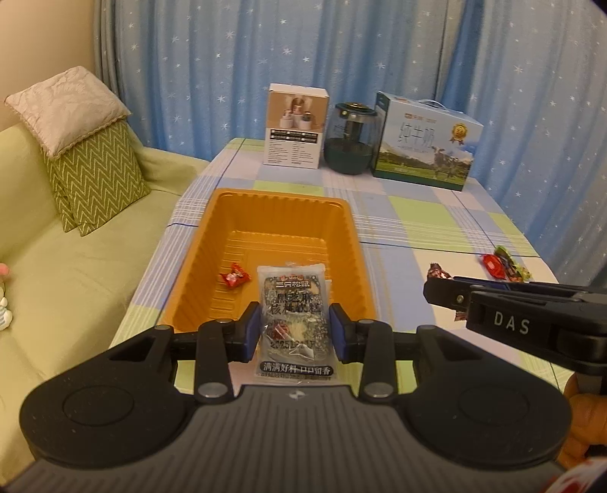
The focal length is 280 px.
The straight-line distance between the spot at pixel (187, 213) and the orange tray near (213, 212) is 5 inches.
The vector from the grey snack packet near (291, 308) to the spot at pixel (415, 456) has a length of 4 inches.
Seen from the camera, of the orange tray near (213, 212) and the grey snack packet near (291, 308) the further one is the orange tray.
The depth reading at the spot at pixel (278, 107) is 23 inches.
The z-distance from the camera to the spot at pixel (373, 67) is 31 inches.
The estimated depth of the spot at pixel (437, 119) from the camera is 23 inches.
